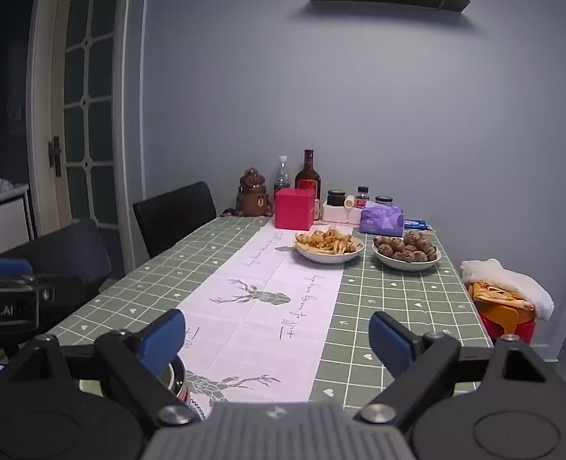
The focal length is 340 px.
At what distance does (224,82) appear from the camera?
4.341 feet

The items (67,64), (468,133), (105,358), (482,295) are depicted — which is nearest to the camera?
(105,358)

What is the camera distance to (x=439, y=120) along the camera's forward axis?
118.3 cm

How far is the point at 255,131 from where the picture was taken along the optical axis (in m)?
1.353

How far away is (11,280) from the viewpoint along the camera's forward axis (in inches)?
5.18

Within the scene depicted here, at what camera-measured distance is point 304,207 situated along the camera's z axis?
3.741ft

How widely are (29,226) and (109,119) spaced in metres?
0.911

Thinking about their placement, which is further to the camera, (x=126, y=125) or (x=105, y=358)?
(x=126, y=125)

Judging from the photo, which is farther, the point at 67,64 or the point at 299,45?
the point at 67,64

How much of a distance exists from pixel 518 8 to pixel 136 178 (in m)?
1.903

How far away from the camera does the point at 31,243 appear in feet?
2.075

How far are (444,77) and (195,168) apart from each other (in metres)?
1.104

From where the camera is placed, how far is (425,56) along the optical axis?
1.126m

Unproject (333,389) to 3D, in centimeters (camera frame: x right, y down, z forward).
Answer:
(7.3, 22.6, 44.9)

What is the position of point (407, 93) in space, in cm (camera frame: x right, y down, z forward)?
(47.7, -52.0, 118.5)

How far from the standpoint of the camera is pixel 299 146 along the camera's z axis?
1330 millimetres

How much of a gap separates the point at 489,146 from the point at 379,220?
1.916ft

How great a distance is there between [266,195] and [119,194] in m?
0.797

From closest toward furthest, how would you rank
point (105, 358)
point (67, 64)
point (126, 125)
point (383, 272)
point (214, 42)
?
point (105, 358)
point (383, 272)
point (214, 42)
point (126, 125)
point (67, 64)

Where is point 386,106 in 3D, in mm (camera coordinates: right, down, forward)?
(394, -472, 1217)

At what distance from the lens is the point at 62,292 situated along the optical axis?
164mm

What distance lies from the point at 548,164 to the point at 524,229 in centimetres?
30.3

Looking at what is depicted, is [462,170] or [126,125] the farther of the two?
[126,125]
